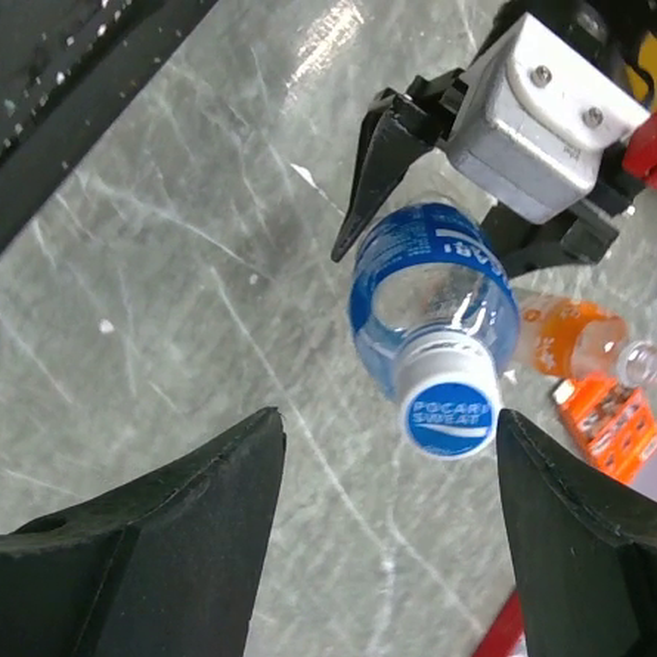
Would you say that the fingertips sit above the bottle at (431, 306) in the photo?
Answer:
No.
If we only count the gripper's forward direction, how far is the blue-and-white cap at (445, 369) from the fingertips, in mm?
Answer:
Looks like 16 mm.
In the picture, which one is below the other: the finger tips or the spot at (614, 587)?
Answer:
In the picture, the spot at (614, 587) is below the finger tips.
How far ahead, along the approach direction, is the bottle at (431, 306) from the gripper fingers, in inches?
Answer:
2.0 in more.
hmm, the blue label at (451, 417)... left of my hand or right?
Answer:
Pretty sure it's right.
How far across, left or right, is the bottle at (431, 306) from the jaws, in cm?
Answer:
It comes to 1.3 cm to the right.
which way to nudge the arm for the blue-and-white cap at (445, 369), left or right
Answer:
From what I can see, right.
